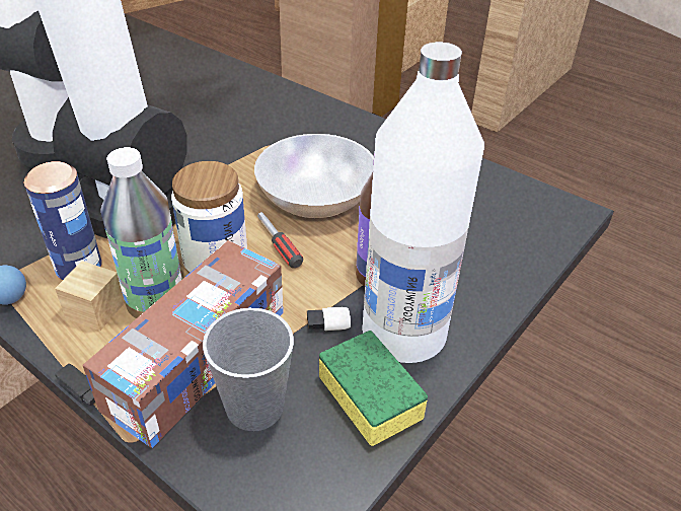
the box near column 169, row 343 camera range ... 0.61 meters.
direct distance the box near column 169, row 343–the plug near column 75, row 383 ... 0.12 meters.
less depth (the bottle near column 421, row 209 vs the plug near column 75, row 383) ... The bottle.
lens-to-point at column 270, row 300 distance ... 0.70 meters.
